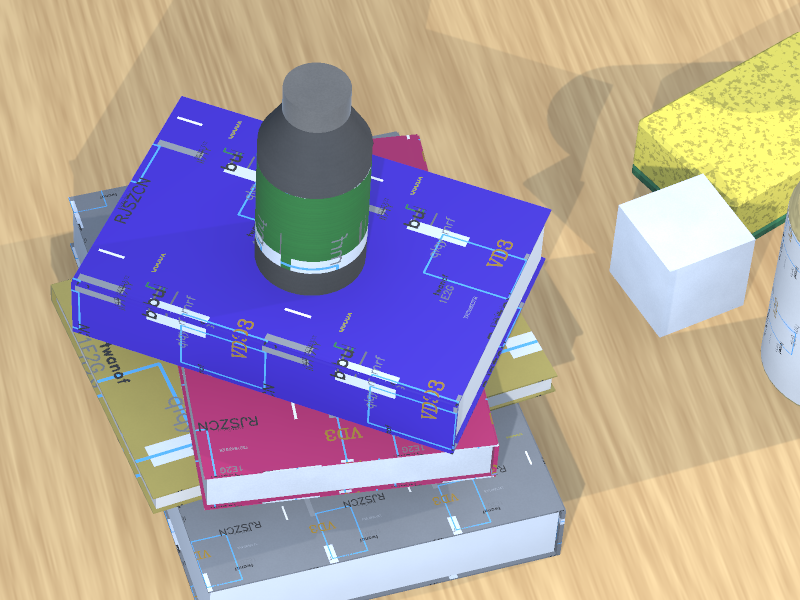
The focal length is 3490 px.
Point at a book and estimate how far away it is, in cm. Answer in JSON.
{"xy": [319, 349], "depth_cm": 154.9}
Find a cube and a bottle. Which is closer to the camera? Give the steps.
Cube: pixel (681, 255), depth: about 167.2 cm
Bottle: pixel (313, 184), depth: about 151.4 cm
Comparison: 151.4 < 167.2
Closer: bottle
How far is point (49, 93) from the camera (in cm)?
179.0
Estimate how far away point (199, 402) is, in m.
1.570
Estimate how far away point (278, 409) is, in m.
1.570
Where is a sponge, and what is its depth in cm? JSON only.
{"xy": [733, 137], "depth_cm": 173.9}
